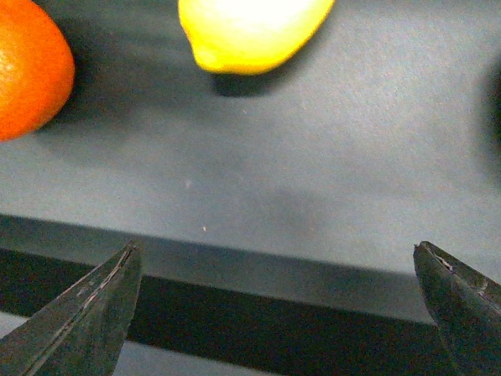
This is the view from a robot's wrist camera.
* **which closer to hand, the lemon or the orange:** lemon
